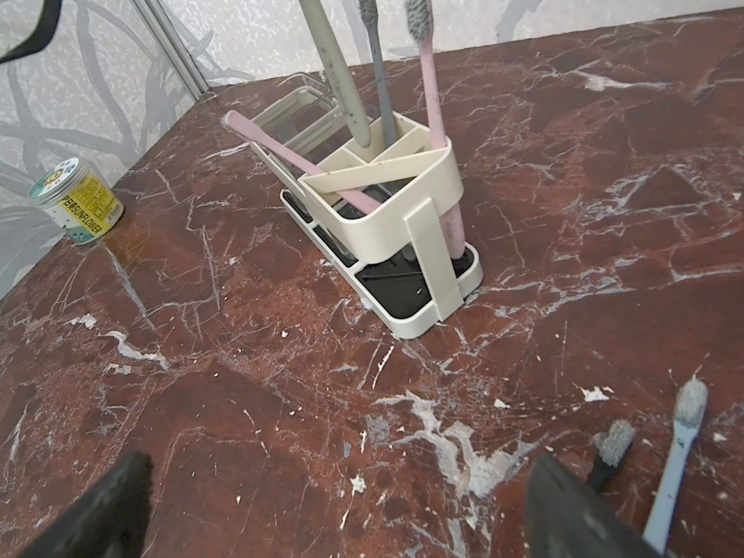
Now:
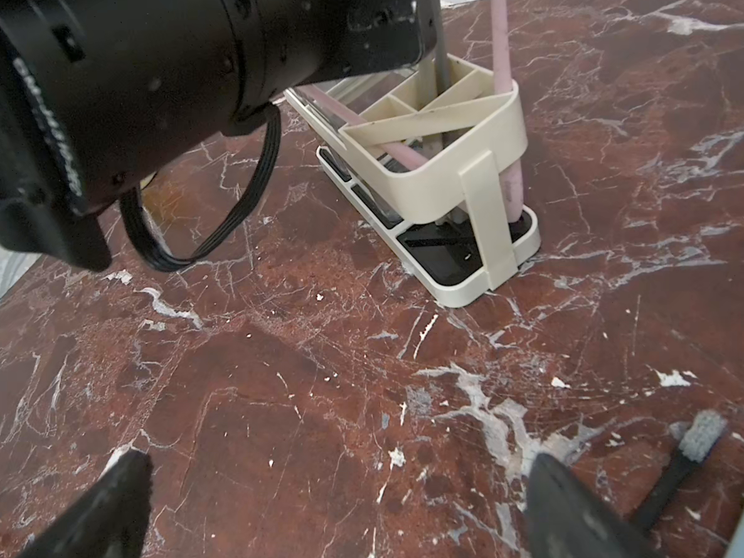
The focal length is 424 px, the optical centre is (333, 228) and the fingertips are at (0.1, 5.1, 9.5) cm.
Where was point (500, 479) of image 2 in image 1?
[451, 496]
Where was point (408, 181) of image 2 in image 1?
[358, 226]
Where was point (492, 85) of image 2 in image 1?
[429, 141]
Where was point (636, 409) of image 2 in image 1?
[565, 423]
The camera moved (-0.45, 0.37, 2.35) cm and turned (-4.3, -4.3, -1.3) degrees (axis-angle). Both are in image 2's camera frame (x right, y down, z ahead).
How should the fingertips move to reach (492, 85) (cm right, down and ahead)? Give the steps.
Match in image 1: (429, 141)
Lens distortion: small, but non-square pixels can throw off triangulation
Estimated depth ≈ 22.7 cm
Right of the camera ≈ 8.5 cm
Down from the camera ≈ -7.1 cm
From the fingertips = (right, down, depth) − fingertips = (8.5, -7.1, 22.7) − (0.1, 5.1, 9.5) = (8.4, -12.2, 13.2) cm
Between the fingers? no
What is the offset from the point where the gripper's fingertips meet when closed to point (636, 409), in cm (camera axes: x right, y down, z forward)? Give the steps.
Match in image 1: (565, 423)
Lens distortion: small
Without the rotation = (565, 423) rotated by (4.3, 4.3, 1.3) degrees = (596, 399)
Parallax in x = 596 − 636 = -40 px
Pixels from centre = 596 − 333 = 263 px
Depth = (focal length × move right − pixels from centre × move ahead) / parallax = (424 × (-0.45) − 263 × 2.35) / (-40) = (-190.8 − 618.05) / (-40) = -808.85 / (-40) = 20.2 cm
Right of the camera ≈ 14.5 cm
Down from the camera ≈ 8.0 cm
From the fingertips = (right, down, depth) − fingertips = (14.5, 8.0, 20.2) − (0.1, 5.1, 9.5) = (14.4, 2.9, 10.7) cm
Between the fingers? no
